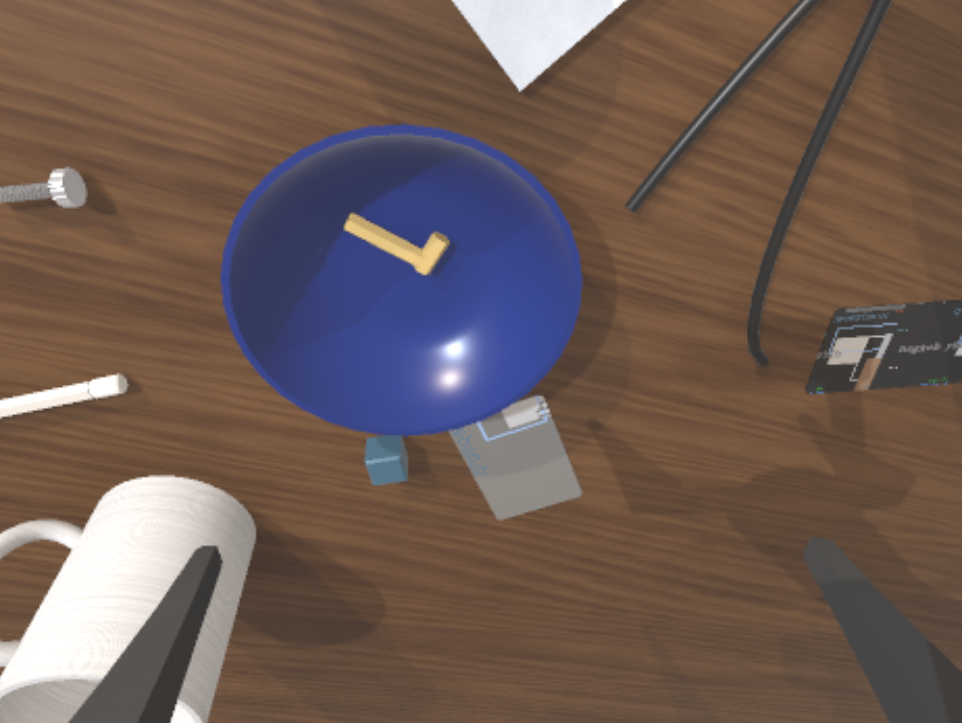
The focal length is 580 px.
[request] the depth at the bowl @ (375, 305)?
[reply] About 26.1 cm.
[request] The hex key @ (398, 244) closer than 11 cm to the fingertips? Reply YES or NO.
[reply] NO.
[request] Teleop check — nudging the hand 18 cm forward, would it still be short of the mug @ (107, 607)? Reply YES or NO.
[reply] NO.
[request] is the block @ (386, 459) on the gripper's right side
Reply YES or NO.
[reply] NO.
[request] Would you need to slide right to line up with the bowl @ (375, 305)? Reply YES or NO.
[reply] NO.
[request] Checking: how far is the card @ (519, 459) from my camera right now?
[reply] About 32.5 cm.
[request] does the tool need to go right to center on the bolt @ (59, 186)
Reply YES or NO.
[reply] NO.
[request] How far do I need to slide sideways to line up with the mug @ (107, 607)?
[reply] Left: 16.2 cm.
